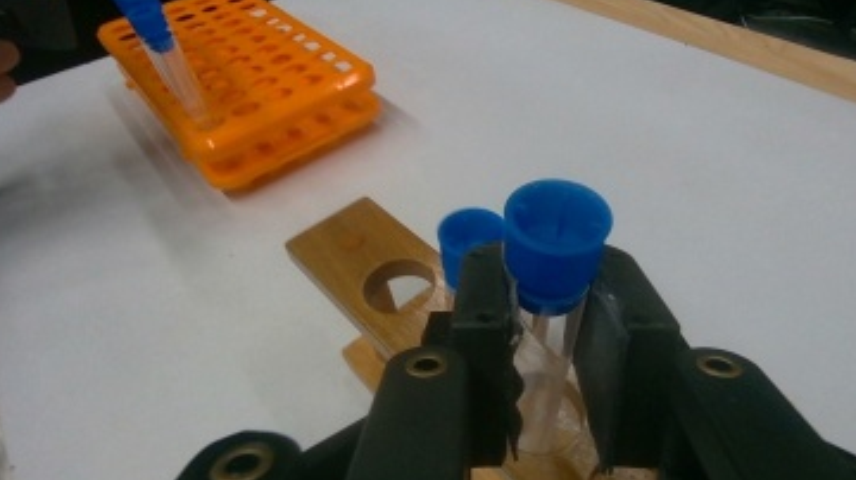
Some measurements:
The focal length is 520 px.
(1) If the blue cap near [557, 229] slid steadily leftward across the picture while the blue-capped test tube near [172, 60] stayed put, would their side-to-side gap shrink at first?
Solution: Yes
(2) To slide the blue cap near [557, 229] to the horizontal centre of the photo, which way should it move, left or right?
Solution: Left
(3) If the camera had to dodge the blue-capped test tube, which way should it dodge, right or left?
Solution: Right
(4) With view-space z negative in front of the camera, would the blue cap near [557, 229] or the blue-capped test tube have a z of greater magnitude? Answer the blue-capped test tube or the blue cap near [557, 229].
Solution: The blue-capped test tube
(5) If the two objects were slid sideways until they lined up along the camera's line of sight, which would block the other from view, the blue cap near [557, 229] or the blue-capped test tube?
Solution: The blue cap
